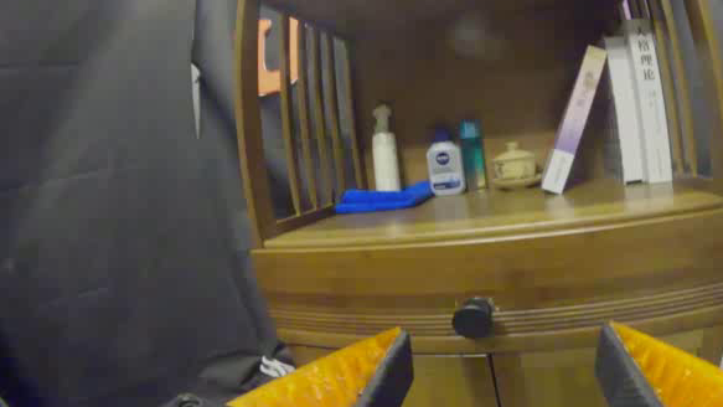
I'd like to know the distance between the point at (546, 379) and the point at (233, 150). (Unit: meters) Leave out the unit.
1.12

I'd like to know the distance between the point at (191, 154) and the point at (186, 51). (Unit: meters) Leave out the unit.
0.41

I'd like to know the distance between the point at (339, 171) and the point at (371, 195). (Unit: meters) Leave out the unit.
0.10

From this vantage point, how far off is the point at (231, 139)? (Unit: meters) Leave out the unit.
1.22

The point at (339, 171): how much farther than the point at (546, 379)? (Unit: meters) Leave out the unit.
0.34

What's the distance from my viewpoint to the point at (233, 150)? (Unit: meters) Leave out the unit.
1.22

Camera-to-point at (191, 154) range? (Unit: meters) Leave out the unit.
1.22

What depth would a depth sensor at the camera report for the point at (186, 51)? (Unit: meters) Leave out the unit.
1.22

